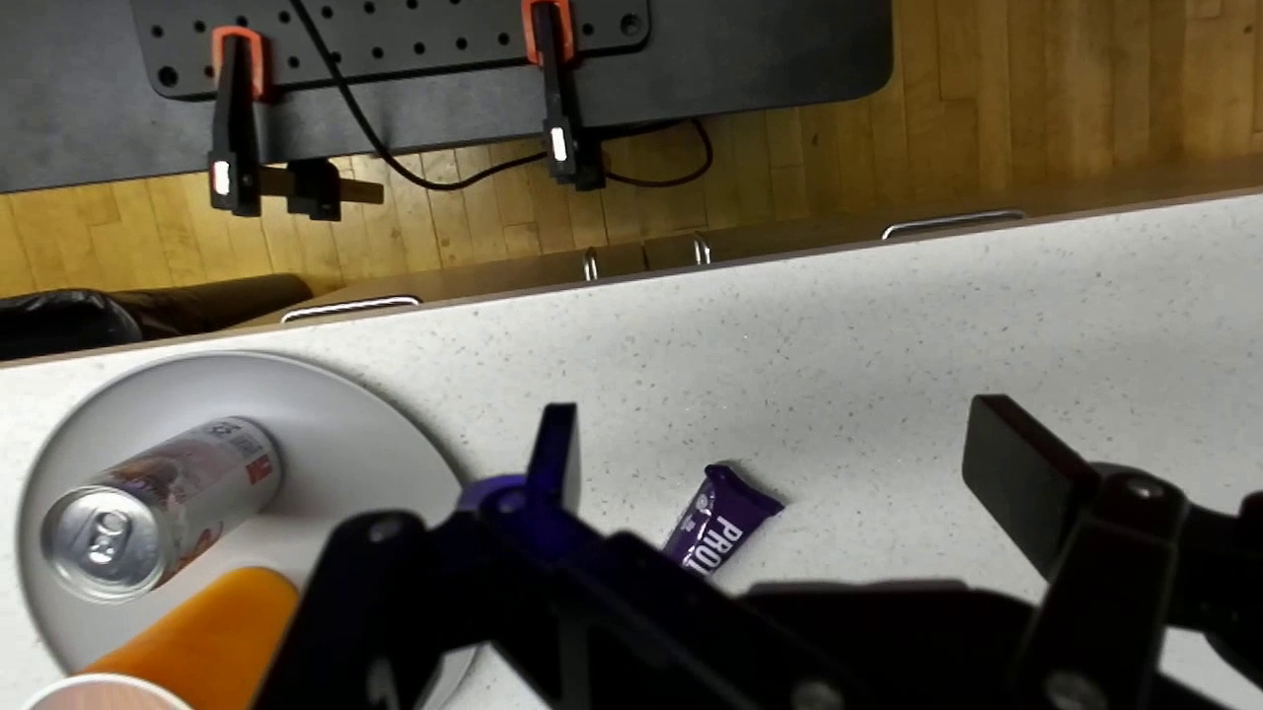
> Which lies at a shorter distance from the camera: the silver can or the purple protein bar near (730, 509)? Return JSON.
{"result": "silver can"}
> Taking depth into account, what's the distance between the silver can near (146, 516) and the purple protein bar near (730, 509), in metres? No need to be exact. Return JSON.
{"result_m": 0.28}
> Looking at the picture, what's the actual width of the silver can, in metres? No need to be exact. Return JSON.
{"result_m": 0.05}
